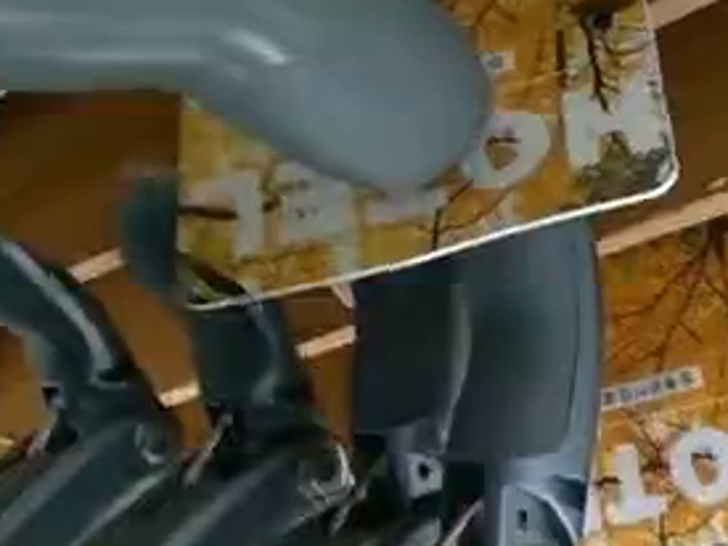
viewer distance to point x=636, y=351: 15.2 cm
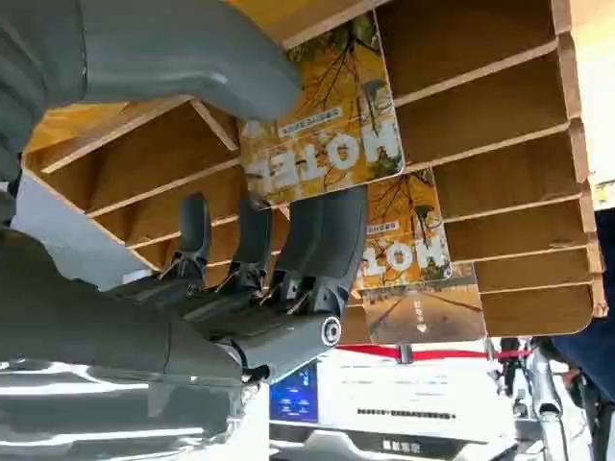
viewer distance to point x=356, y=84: 10.7 cm
